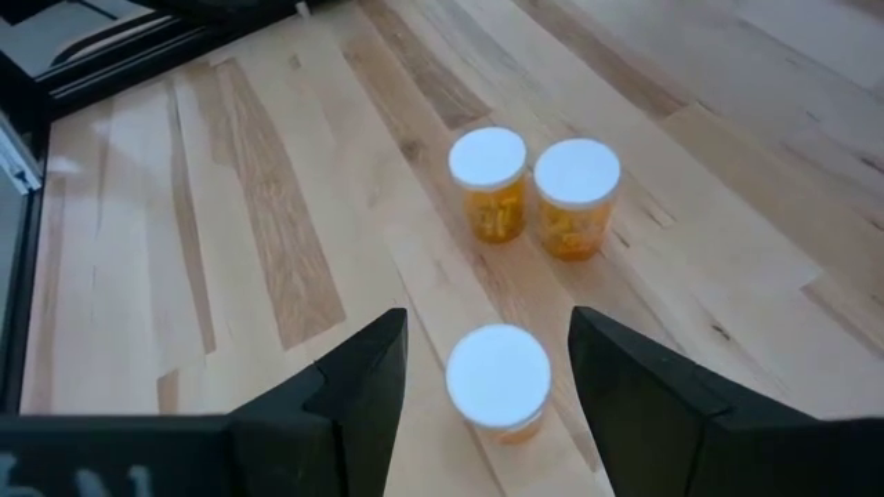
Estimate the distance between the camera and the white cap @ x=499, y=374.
0.193 metres

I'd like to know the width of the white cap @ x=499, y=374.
0.044 metres

